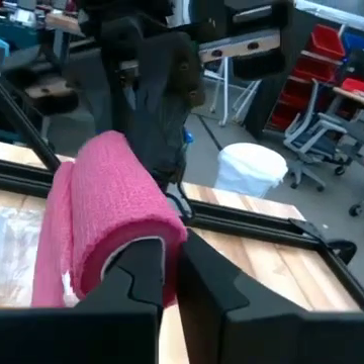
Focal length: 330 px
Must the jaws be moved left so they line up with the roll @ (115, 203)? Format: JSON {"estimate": true}
